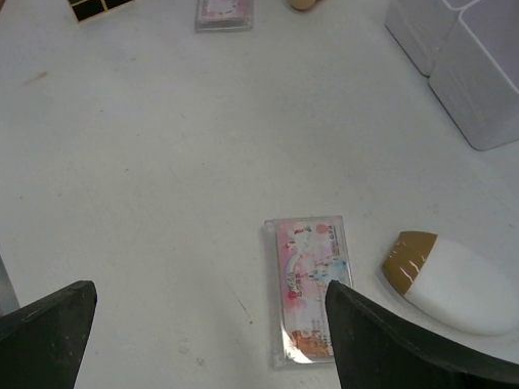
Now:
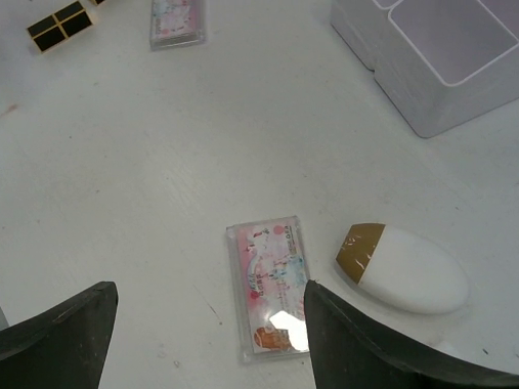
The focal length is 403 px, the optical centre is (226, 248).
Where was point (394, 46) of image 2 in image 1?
[460, 50]
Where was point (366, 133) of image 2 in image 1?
[418, 139]
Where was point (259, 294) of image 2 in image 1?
[297, 294]
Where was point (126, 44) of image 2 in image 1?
[168, 23]
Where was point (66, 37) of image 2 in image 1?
[105, 9]
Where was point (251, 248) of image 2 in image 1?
[291, 245]
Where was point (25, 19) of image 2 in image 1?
out of view
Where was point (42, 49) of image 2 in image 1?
[79, 19]
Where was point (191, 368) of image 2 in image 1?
[216, 367]
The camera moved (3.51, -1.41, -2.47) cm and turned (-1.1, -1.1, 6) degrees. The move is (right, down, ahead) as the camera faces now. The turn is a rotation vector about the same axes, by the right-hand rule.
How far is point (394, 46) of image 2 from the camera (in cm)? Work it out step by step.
In image 1: (460, 50)
Lens distortion: small
With the camera's turn undone = (460, 50) rotated by (1.1, 1.1, -6) degrees = (450, 14)
Parallax in x = 450 - 394 = 56 px
Pixels from centre = 450 - 226 = 224 px
Depth = (focal length * move right - pixels from centre * move ahead) / parallax = (403 * 3.51 - 224 * (-2.47)) / 56 = (1414.53 - (-553.28)) / 56 = 1967.81 / 56 = 35.1 cm
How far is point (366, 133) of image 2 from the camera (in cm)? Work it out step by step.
In image 1: (418, 139)
Lens distortion: small
With the camera's turn undone = (418, 139) rotated by (1.1, 1.1, -6) degrees = (416, 109)
Parallax in x = 416 - 366 = 50 px
Pixels from centre = 416 - 226 = 190 px
Depth = (focal length * move right - pixels from centre * move ahead) / parallax = (403 * 3.51 - 190 * (-2.47)) / 50 = (1414.53 - (-469.3)) / 50 = 1883.83 / 50 = 37.7 cm
